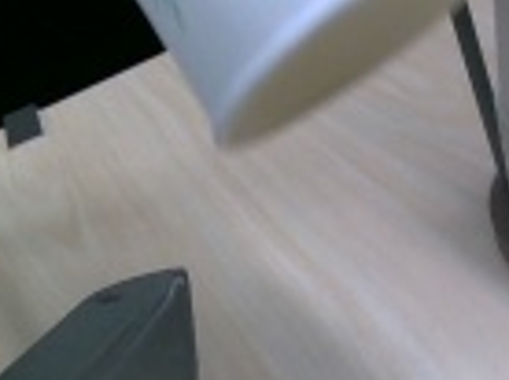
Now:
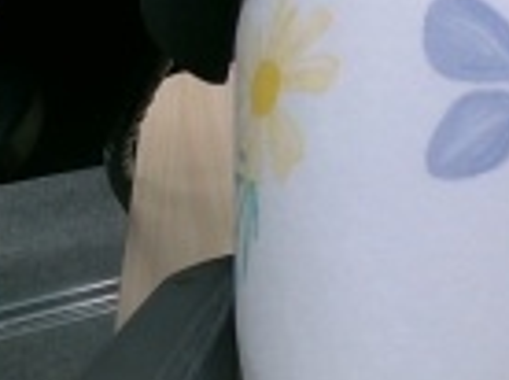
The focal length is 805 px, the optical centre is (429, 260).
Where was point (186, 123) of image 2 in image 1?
out of view
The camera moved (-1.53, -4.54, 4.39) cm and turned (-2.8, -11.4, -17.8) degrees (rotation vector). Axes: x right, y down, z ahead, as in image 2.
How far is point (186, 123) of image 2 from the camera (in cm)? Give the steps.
Same point in image 1: out of view, so can't triangulate
Estimated depth ≈ 41.0 cm
